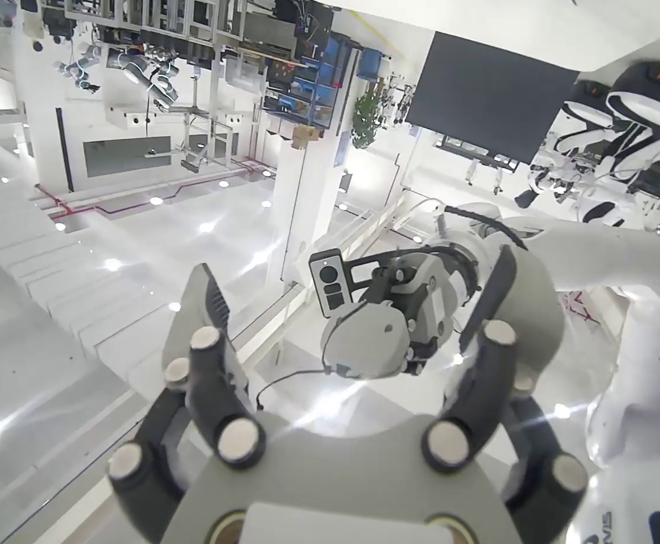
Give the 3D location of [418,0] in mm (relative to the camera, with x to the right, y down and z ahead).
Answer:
(143, -433, 393)

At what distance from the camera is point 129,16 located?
2714 millimetres

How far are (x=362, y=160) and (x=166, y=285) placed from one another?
4535mm

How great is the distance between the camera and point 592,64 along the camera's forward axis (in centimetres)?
37.7

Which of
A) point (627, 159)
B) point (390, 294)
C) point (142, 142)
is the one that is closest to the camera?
point (390, 294)

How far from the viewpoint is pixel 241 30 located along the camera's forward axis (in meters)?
3.37

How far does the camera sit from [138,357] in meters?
3.14

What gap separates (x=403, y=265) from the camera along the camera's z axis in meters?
0.21

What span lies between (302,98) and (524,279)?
179.97 inches

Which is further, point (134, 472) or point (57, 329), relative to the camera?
point (57, 329)

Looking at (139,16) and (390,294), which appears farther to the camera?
(139,16)

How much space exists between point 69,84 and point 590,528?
5.80 metres

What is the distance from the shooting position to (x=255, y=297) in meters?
4.44

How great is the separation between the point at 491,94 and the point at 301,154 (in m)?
3.16

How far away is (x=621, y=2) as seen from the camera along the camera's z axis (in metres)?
0.20

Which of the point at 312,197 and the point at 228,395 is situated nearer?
the point at 228,395

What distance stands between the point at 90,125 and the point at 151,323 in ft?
10.91

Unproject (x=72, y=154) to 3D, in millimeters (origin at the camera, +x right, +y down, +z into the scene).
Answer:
(-3930, -1790, 4090)

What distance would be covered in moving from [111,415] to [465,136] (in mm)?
3885

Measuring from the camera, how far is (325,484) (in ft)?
0.17

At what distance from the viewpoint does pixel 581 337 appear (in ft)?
15.63

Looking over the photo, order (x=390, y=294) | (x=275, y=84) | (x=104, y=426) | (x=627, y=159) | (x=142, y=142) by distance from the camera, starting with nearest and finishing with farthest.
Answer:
(x=390, y=294)
(x=627, y=159)
(x=104, y=426)
(x=275, y=84)
(x=142, y=142)

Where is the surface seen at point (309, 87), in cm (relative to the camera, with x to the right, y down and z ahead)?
(-24.2, -262.5, 376.8)
